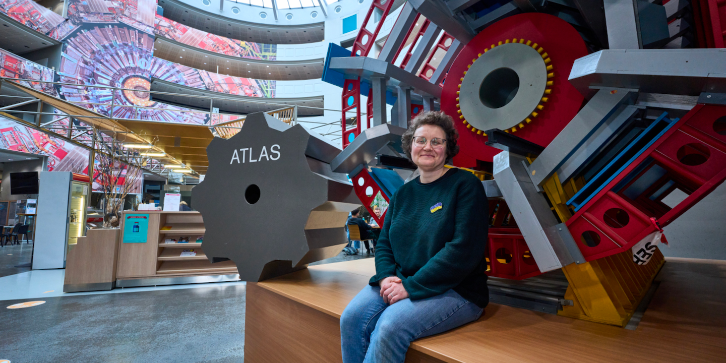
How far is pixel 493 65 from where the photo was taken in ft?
5.34

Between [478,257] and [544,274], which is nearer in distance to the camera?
[478,257]

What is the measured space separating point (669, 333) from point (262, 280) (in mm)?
1921

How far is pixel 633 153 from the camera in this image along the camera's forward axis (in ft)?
4.21

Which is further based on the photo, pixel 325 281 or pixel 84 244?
pixel 84 244

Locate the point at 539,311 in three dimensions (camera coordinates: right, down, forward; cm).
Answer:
(76, 56, 139)

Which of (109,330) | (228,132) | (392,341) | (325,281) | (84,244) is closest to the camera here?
(392,341)

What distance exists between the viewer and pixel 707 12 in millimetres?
1299

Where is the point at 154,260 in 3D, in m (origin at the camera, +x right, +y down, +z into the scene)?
(-3.36, 1.27, 5.17)

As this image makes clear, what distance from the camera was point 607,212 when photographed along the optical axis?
1.29 m

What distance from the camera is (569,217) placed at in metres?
1.35

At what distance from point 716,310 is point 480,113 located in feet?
4.51

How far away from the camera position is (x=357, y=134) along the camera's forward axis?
84.7 inches

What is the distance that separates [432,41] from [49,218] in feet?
27.2

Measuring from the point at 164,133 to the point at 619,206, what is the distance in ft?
28.5

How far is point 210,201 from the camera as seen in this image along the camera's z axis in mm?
2133

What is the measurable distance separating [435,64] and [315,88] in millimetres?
12586

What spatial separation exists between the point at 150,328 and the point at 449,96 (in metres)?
3.42

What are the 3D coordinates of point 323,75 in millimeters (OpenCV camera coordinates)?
(-257, -699, 2121)

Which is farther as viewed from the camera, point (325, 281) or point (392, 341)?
point (325, 281)

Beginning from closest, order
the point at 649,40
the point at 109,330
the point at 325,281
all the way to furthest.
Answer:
1. the point at 649,40
2. the point at 325,281
3. the point at 109,330

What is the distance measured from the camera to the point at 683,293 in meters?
1.79

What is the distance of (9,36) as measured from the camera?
45.5ft
